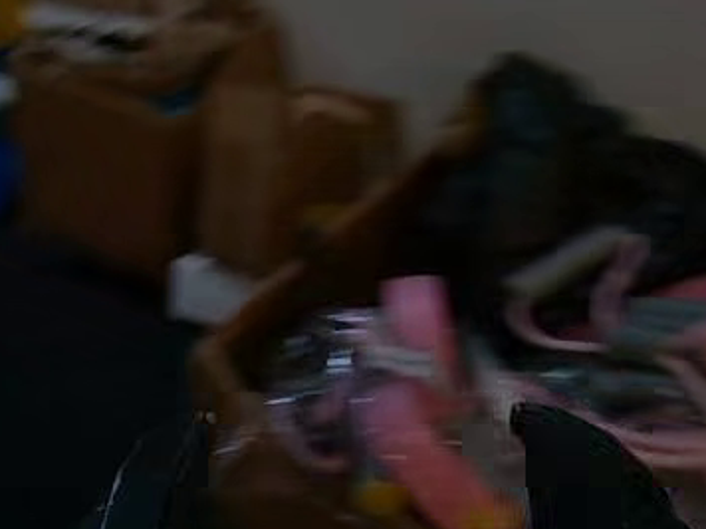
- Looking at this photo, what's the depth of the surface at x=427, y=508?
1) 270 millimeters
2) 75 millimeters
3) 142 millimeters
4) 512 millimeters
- 4
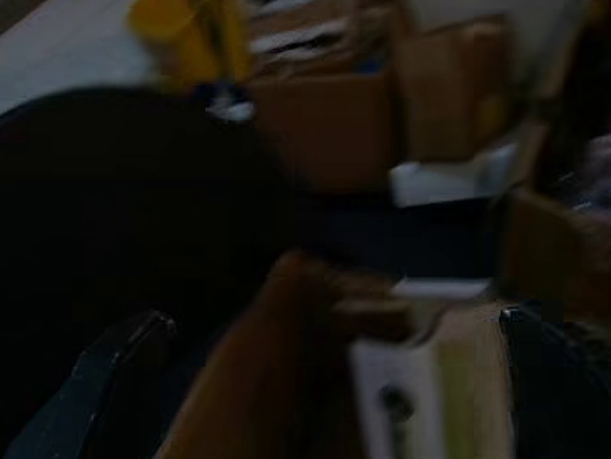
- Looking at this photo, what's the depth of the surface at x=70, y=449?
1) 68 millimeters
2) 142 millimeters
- 1
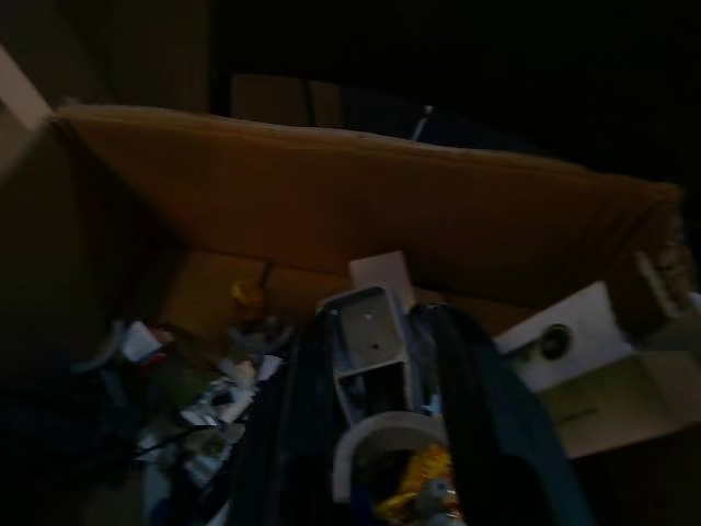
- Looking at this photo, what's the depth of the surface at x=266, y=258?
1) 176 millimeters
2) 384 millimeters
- 2
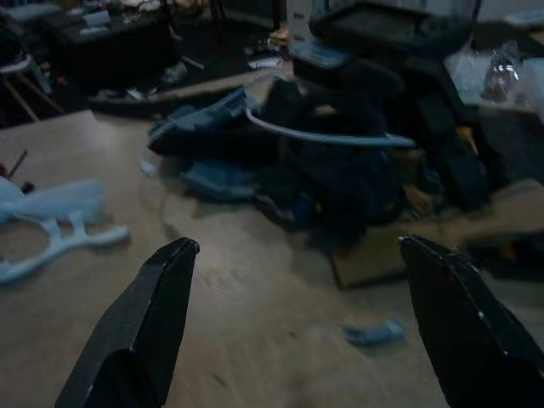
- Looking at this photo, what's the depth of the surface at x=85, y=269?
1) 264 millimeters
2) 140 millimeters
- 1
